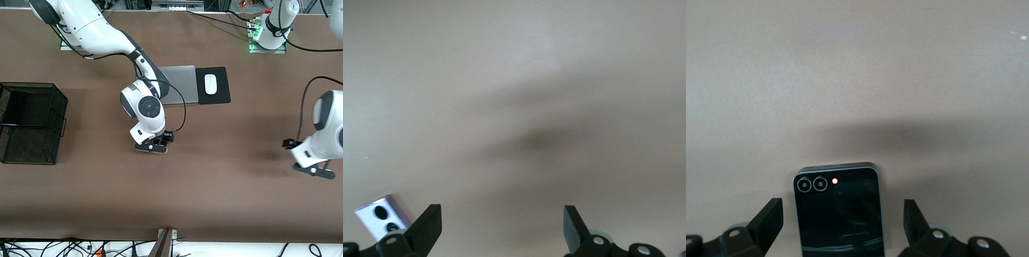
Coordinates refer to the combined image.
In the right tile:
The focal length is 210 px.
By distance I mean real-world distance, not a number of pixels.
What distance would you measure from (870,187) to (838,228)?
0.149ft

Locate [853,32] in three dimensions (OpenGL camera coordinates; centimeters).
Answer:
(-0.4, 8.2, -17.5)

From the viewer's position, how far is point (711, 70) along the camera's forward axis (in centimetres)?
17.8

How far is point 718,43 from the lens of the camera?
0.578 feet

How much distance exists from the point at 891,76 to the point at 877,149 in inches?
2.54

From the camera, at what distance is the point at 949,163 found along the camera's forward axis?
184 millimetres

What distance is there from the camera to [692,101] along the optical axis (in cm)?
18.1

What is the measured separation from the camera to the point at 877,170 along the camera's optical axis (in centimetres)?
18.5

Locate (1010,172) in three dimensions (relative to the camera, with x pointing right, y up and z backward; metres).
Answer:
(0.137, -0.038, -0.185)

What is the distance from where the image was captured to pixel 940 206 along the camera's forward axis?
0.617ft

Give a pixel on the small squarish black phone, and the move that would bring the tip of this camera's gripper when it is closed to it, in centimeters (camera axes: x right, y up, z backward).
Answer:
(837,211), offset (-0.8, -1.1, -1.4)

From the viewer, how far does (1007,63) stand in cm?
17.6

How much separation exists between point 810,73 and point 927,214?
0.540 ft

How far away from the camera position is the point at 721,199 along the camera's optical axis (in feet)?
0.62

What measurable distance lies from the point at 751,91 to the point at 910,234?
168 mm
